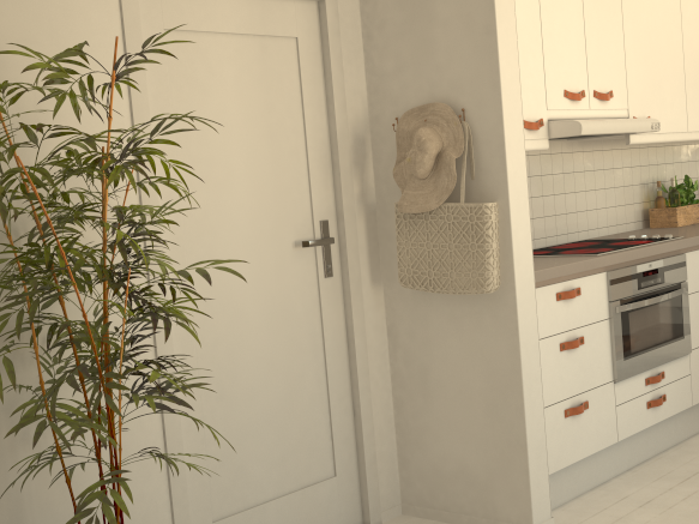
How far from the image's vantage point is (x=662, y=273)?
179 inches

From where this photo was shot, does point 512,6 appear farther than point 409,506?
No

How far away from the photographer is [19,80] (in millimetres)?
2974

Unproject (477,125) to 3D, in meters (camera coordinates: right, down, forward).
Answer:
(0.45, -0.48, 3.69)

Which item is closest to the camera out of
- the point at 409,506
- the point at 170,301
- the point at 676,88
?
the point at 170,301

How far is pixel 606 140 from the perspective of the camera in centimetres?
533

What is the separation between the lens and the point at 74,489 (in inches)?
121

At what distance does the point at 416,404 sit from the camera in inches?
159

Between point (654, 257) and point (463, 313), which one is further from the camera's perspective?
point (654, 257)

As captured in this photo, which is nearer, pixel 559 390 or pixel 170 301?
pixel 170 301

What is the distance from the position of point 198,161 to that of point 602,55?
6.81ft

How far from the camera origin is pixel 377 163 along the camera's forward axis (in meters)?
4.03

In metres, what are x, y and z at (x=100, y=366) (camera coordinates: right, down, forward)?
(-0.61, 0.25, 2.61)

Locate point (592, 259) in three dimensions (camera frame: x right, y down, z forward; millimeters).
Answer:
(939, -9, 4084)

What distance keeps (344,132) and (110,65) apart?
3.32 ft

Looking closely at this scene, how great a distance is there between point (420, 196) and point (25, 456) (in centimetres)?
161

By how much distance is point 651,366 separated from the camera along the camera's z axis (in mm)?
4457

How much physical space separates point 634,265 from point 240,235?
1.73m

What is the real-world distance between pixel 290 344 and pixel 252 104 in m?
0.85

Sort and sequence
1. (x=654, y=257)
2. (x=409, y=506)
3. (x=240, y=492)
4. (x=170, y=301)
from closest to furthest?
(x=170, y=301)
(x=240, y=492)
(x=409, y=506)
(x=654, y=257)

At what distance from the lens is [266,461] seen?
3.68m

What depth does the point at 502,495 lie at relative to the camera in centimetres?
380

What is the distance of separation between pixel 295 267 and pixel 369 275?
0.36 meters
